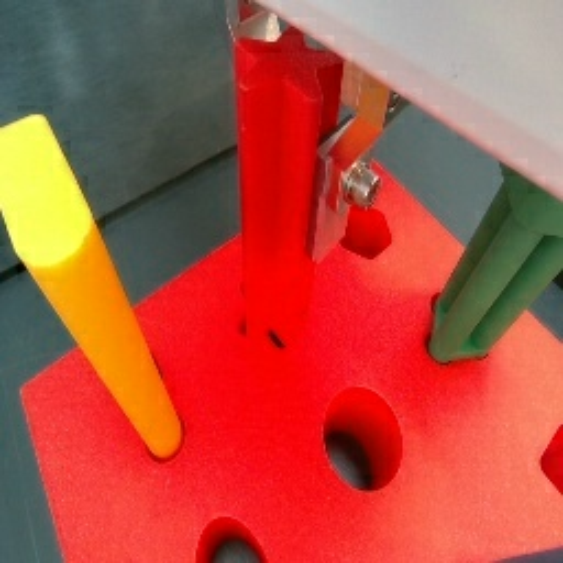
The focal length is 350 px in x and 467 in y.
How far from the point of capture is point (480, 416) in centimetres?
16.0

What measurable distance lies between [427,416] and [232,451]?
0.091m

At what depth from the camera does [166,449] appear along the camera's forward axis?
14.4cm

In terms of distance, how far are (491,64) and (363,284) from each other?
13.6 cm

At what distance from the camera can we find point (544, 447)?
15.5cm

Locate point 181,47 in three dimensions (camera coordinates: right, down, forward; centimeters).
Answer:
(-7.7, -14.6, 28.1)

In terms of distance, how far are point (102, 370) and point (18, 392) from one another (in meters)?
0.159

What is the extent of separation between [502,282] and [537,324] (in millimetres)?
79

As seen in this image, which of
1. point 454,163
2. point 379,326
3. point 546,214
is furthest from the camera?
point 454,163

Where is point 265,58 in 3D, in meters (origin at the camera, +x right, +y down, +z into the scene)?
(-0.003, -0.053, 0.107)

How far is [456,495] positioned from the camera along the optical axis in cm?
14.5

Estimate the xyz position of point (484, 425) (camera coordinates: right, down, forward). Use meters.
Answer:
(0.098, 0.049, 0.159)

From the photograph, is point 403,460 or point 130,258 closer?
point 403,460

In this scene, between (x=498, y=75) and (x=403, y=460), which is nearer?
(x=498, y=75)

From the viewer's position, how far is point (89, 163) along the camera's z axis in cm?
25.9

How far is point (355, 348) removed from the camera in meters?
0.174

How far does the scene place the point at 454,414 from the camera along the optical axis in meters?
0.160

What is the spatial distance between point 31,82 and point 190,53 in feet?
0.380

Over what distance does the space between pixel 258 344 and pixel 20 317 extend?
17.5cm

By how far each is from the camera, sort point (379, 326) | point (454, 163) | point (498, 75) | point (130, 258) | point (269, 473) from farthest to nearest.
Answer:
point (454, 163), point (130, 258), point (379, 326), point (269, 473), point (498, 75)

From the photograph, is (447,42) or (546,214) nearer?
(447,42)

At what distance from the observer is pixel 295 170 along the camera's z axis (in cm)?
11.5

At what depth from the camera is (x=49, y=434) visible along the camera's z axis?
151mm
